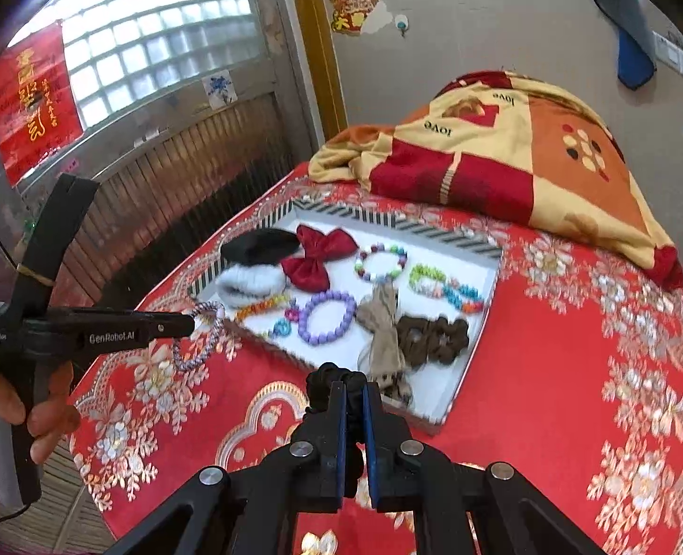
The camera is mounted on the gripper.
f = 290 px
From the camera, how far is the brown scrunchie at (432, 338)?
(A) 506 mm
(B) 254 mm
B
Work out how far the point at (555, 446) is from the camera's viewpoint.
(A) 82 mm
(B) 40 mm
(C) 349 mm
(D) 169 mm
D
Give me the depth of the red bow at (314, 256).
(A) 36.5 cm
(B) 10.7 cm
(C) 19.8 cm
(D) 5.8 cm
A
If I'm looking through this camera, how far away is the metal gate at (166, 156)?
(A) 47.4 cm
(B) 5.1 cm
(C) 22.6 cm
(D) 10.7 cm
A
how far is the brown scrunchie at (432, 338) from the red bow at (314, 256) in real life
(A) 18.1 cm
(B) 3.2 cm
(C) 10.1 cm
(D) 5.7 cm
A
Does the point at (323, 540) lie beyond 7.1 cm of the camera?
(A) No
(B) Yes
B
